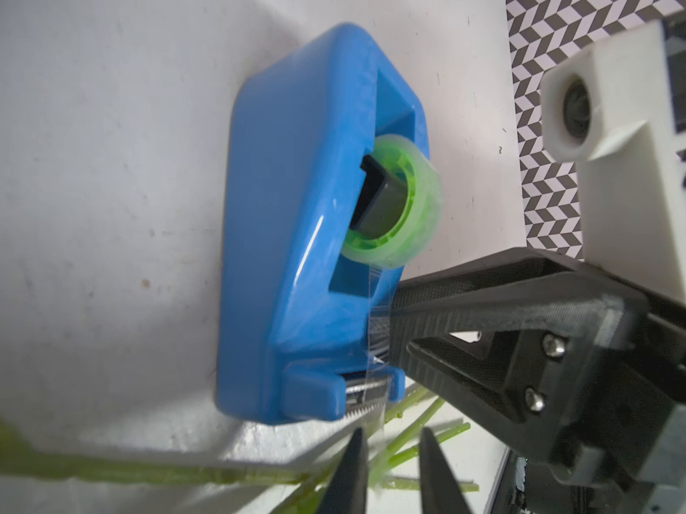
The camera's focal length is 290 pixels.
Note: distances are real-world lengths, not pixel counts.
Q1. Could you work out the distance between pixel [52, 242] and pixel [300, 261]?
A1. around 5.5 centimeters

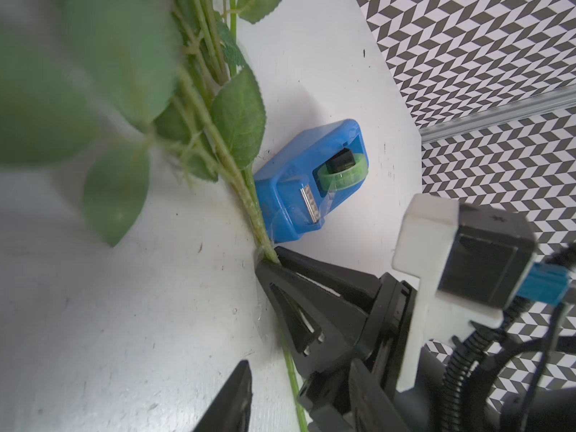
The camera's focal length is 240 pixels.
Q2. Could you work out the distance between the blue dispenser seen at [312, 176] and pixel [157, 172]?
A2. around 10.8 centimeters

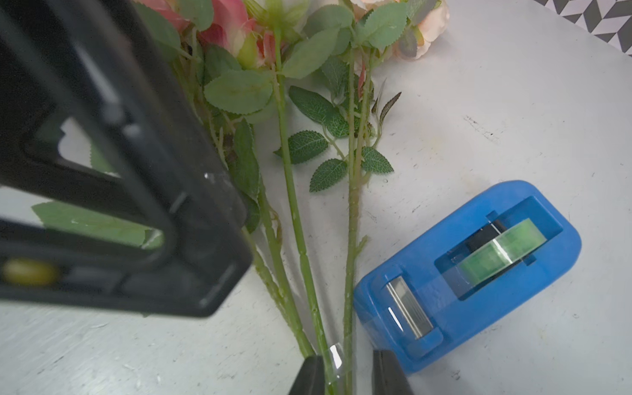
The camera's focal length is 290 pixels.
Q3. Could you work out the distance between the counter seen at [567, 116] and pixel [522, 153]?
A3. around 9.1 centimeters

